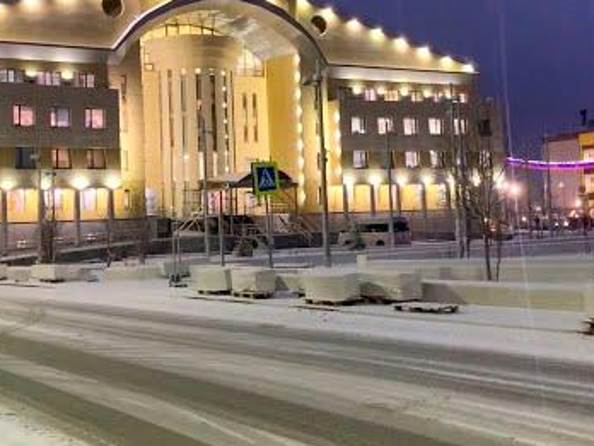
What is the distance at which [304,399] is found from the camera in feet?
36.0

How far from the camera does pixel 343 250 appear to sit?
203 ft

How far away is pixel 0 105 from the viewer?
7468 cm

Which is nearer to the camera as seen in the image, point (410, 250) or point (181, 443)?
point (181, 443)

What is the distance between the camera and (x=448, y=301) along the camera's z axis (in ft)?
74.2

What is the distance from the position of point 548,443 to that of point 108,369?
23.5 feet

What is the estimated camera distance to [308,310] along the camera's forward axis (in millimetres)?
23249

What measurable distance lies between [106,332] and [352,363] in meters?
7.32

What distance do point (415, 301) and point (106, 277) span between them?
22290mm

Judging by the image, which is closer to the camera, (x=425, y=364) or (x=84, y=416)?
(x=84, y=416)

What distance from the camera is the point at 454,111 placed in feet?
145

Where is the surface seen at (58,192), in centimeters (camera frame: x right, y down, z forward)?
(-1887, -241, 7784)

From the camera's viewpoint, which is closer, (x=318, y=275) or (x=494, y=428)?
(x=494, y=428)

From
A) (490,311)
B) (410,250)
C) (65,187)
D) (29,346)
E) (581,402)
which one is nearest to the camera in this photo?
(581,402)

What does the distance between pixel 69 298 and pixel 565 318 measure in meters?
17.5

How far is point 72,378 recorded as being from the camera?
1297 centimetres

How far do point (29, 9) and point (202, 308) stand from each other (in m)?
58.6

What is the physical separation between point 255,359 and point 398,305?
25.7 ft

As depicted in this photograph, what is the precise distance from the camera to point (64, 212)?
257ft

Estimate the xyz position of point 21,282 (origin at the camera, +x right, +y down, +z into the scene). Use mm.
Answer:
(-12140, 2639, 43400)

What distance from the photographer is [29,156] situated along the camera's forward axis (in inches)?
3014

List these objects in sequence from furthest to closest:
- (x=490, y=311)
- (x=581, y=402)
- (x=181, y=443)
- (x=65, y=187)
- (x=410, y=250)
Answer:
(x=65, y=187) → (x=410, y=250) → (x=490, y=311) → (x=581, y=402) → (x=181, y=443)

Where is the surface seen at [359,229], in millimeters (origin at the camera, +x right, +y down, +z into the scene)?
(4533, 482, 73037)
